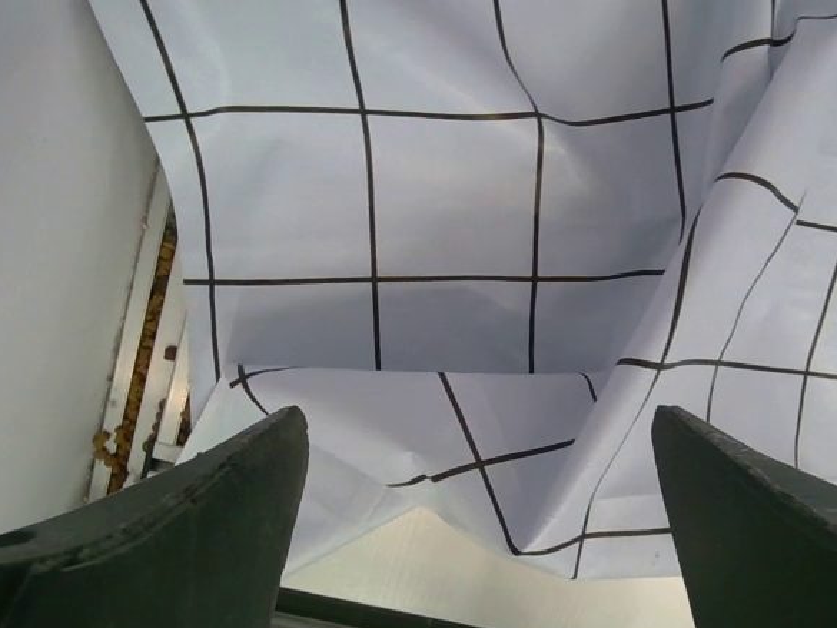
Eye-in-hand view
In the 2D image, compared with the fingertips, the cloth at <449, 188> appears higher.
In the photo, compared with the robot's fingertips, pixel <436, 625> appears lower.
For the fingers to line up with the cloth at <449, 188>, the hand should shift 0.6 inches left.
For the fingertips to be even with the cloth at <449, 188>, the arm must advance 6.8 inches.
